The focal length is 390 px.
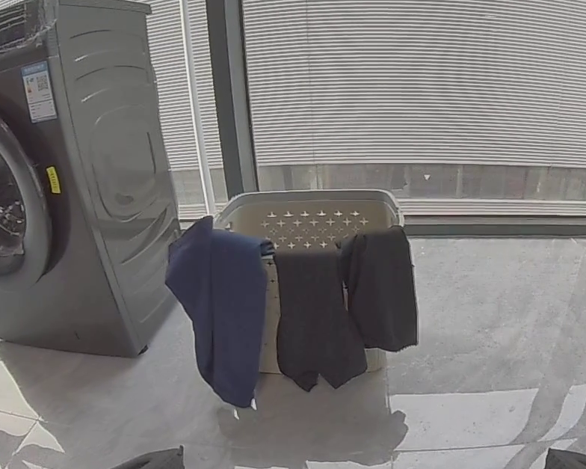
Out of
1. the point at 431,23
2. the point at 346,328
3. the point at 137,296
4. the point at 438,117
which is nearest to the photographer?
the point at 346,328

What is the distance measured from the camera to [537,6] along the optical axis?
109.1cm

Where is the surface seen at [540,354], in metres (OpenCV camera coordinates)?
(0.588, 0.289, 0.791)

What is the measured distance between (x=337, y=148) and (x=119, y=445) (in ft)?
3.83

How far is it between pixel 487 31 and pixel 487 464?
1320 millimetres

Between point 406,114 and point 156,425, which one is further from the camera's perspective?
point 406,114

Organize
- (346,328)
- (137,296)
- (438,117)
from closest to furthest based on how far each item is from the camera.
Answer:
(346,328) → (137,296) → (438,117)

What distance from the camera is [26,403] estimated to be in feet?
2.71

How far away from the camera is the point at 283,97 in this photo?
1.39 meters

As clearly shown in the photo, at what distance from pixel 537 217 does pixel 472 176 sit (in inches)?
13.28

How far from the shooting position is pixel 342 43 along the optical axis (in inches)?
50.22

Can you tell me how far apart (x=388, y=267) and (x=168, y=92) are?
1153 mm

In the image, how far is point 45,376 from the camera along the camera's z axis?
914mm

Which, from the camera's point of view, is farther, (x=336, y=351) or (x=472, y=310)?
(x=472, y=310)

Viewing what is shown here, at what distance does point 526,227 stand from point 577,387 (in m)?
0.82

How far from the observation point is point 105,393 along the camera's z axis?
84.9 cm

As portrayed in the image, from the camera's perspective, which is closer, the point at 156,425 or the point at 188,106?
the point at 156,425

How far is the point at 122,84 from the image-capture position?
2.873 feet

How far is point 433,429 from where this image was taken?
664mm

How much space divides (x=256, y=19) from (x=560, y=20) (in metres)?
1.08

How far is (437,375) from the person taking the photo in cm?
79.3

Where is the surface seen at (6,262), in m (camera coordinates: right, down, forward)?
(-0.701, 0.057, 0.850)

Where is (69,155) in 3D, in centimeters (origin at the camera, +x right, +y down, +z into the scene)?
(-44.1, -15.5, 72.1)
